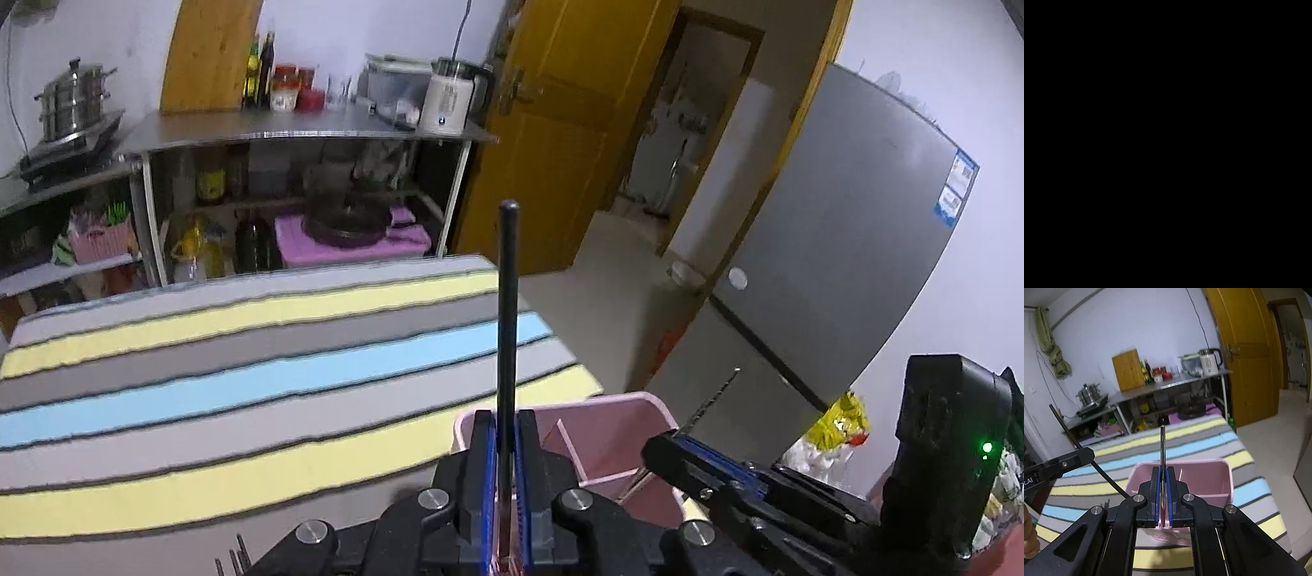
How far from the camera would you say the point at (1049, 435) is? 0.98 metres
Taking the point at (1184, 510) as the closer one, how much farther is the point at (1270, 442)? 1.09 metres
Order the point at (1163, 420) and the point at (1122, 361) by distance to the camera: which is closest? the point at (1122, 361)
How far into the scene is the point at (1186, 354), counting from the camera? 1.25 metres
